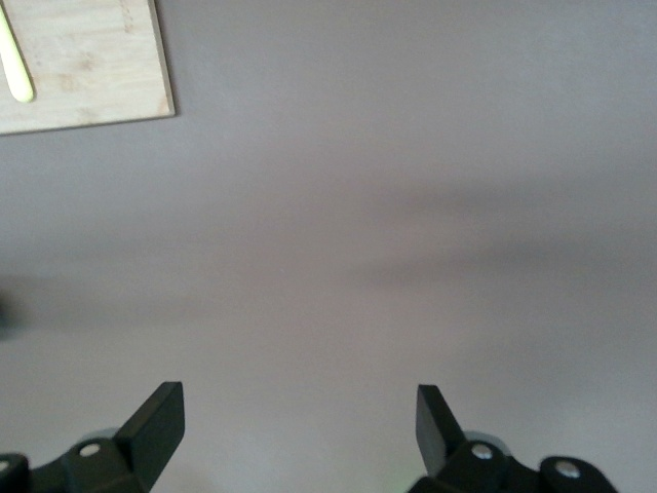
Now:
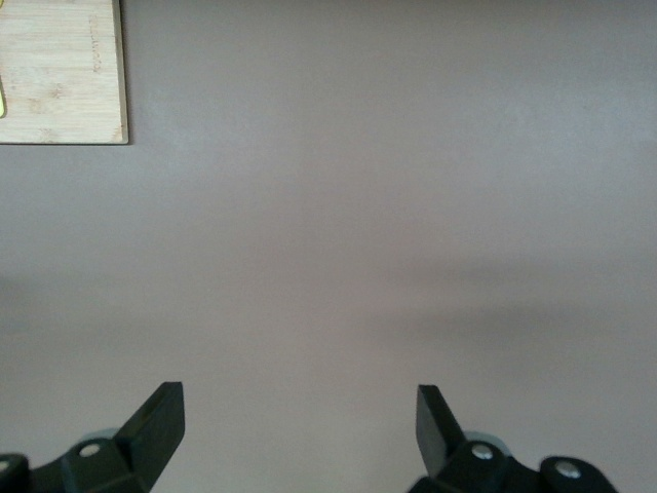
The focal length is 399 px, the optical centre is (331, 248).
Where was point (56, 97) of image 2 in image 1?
[88, 68]
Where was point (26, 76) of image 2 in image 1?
[50, 47]
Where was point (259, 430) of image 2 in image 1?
[348, 410]
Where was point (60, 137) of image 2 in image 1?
[98, 116]
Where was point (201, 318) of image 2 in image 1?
[278, 301]
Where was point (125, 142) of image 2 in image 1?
[172, 113]
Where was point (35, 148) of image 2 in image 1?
[73, 132]
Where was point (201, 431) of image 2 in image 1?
[288, 416]
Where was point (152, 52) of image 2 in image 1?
[189, 0]
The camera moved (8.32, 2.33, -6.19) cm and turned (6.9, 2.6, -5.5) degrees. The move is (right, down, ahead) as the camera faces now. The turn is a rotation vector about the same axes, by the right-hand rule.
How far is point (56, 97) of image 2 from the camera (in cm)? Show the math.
Same point in image 1: (88, 68)
Lens distortion: small
With the camera's turn undone = (88, 68) rotated by (-6.9, -2.6, 5.5) degrees = (91, 97)
Disparity in x = 91 - 56 = 35 px
Pixels from centre = 91 - 331 = -240 px
Depth = (focal length * move right - pixels from centre * move ahead) / disparity = (399 * 8.32 - (-240) * (-6.19)) / 35 = (3319.68 - 1485.6) / 35 = 1834.08 / 35 = 52.4 cm
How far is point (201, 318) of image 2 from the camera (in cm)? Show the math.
Same point in image 1: (278, 301)
Lens distortion: small
With the camera's turn undone = (278, 301) rotated by (-6.9, -2.6, 5.5) degrees = (251, 345)
Disparity in x = 251 - 201 = 50 px
Pixels from centre = 251 - 331 = -80 px
Depth = (focal length * move right - pixels from centre * move ahead) / disparity = (399 * 8.32 - (-80) * (-6.19)) / 50 = (3319.68 - 495.2) / 50 = 2824.48 / 50 = 56.5 cm
